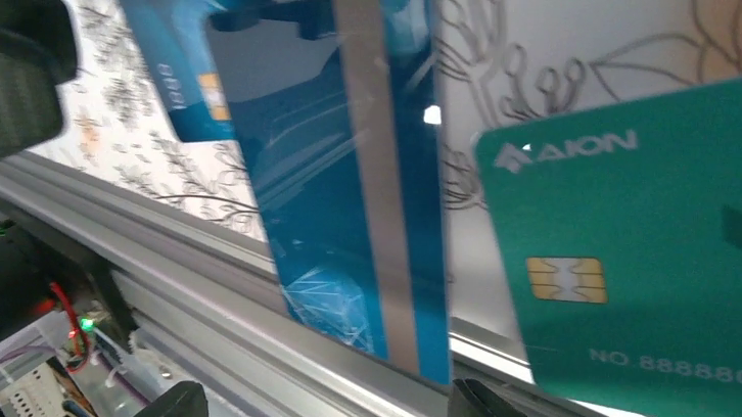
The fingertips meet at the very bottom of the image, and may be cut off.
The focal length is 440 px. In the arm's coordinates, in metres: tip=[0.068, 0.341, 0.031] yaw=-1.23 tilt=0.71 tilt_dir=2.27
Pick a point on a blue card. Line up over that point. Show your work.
Blue card: at (324, 65)
Spot straight below the gripper: (392, 340)
Gap right in the picture ≈ -0.019 m
Gap up in the picture ≈ 0.063 m
Picture right, in the arm's axes = (cos(yaw), sin(yaw)) = (cos(-1.23), sin(-1.23)) = (0.334, -0.942)
Picture up, in the arm's axes = (-sin(yaw), cos(yaw)) = (0.942, 0.334)
Move = gap right × picture right + gap up × picture up = -0.019 × (0.334, -0.942) + 0.063 × (0.942, 0.334) = (0.053, 0.039) m
New position = tip + move = (0.068, 0.341) + (0.053, 0.039) = (0.121, 0.380) m
Length of the move = √(0.053² + 0.039²) = 0.066 m
Lined up already (within 0.02 m)? 0.066 ≥ 0.02, so no
